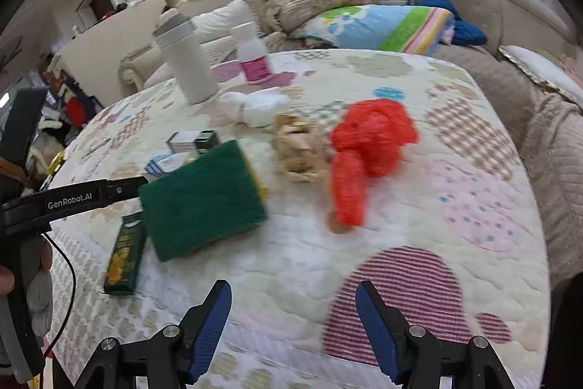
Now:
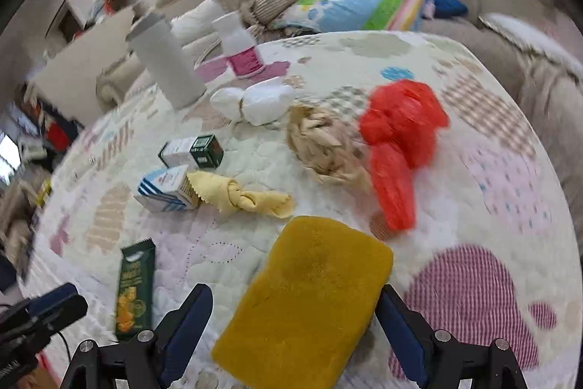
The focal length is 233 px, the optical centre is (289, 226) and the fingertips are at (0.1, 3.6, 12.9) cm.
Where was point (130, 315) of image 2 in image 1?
[120, 270]
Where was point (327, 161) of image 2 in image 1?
[297, 162]
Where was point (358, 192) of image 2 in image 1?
[322, 191]
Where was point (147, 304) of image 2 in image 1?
[136, 262]
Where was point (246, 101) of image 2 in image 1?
[247, 106]
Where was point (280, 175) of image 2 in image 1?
[262, 171]
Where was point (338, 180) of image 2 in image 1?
[303, 178]
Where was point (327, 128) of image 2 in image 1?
[303, 135]
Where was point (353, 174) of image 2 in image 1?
[317, 175]
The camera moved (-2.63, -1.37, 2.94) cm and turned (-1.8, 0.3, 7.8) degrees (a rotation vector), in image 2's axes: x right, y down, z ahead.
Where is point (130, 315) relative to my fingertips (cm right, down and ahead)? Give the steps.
Match in image 1: (120, 270)
Lens distortion: too large to triangulate
Depth by eye: about 14.7 cm
Right of the camera: about -13.0 cm
Down from the camera: about 7.2 cm
From the fingertips = (right, down, depth) - fingertips = (-13.0, 7.2, 14.7) - (0.1, 3.6, 12.9) = (-13.1, 3.6, 1.8) cm
Between the fingers? no
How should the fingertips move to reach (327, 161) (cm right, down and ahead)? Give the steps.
Match in image 1: (297, 162)
Lens distortion: small
Corrected for the turn = (297, 162) rotated by (1.8, -0.3, -7.8) degrees = (287, 154)
Parallax in x = 287 - 327 = -40 px
Pixels from centre = 287 - 289 = -2 px
Depth = (focal length * move right - pixels from centre * move ahead) / parallax = (233 * (-2.63) - (-2) * 2.94) / (-40) = (-612.79 - (-5.88)) / (-40) = -606.91 / (-40) = 15.2 cm
Right of the camera: about 2.5 cm
Down from the camera: about -4.4 cm
From the fingertips = (right, down, depth) - fingertips = (2.5, -4.4, 15.2) - (0.1, 3.6, 12.9) = (2.4, -8.0, 2.3) cm
Between the fingers? no
